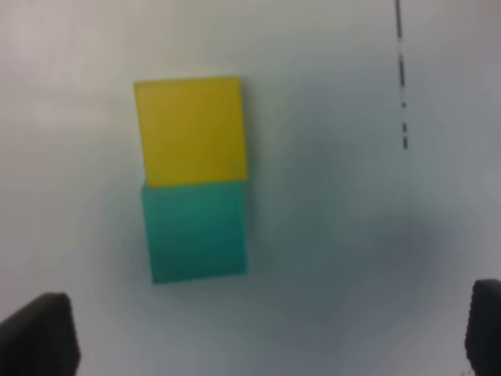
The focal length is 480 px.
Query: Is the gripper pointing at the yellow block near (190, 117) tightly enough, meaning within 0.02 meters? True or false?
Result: false
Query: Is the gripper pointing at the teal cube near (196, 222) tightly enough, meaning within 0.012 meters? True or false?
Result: false
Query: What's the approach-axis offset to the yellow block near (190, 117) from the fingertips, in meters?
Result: 0.087 meters
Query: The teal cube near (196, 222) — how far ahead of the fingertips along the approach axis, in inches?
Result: 3.2 inches
